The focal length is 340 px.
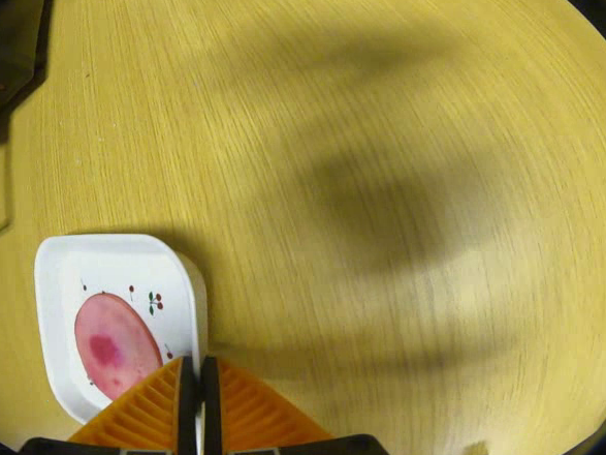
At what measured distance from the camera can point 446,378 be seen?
0.144m

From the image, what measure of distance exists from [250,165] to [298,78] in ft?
0.195

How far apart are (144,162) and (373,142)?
0.133 metres

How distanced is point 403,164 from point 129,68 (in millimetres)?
190

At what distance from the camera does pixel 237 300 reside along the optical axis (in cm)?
17.0

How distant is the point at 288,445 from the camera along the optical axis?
79mm

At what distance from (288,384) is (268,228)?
95 mm

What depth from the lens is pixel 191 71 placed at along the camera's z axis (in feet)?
0.574

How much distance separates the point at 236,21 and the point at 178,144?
0.097 metres

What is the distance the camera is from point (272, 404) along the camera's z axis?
0.338 ft

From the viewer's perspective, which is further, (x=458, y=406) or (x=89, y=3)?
(x=89, y=3)

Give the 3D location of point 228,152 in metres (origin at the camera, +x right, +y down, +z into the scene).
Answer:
(-0.038, -0.045, 0.171)

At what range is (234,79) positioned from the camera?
0.168 meters

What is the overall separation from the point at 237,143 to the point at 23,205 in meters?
0.213

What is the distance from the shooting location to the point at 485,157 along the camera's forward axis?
0.142 m

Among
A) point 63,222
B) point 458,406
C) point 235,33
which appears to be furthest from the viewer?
point 63,222

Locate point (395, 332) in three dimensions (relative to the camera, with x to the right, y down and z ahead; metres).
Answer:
(0.047, 0.056, 0.152)

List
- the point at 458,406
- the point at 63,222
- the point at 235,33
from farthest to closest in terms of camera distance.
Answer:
1. the point at 63,222
2. the point at 235,33
3. the point at 458,406

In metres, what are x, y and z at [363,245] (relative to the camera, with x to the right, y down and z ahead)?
(0.029, 0.009, 0.157)

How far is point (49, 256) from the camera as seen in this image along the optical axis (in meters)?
0.182

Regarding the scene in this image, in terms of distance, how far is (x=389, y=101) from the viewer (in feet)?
0.497

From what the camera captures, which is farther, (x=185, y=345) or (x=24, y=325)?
(x=24, y=325)

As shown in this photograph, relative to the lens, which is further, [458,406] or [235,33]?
[235,33]
